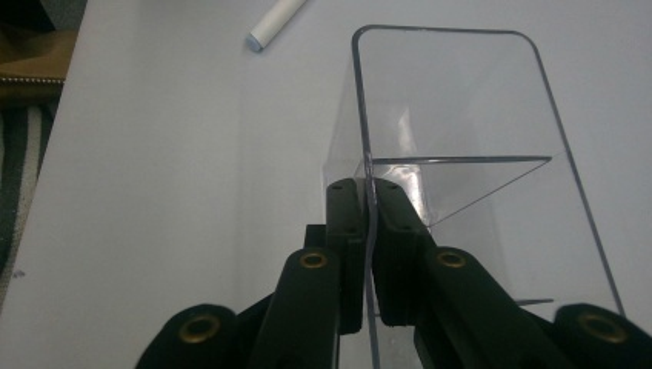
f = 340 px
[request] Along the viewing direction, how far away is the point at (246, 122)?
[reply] About 0.204 meters from the camera.
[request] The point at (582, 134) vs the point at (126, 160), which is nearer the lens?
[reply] The point at (126, 160) is in front.
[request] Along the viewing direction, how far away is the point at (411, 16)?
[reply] Close to 0.248 meters.
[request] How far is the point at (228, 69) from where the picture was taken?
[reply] About 0.214 meters.
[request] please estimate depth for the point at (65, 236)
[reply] The camera is 0.171 meters from the point at (65, 236).
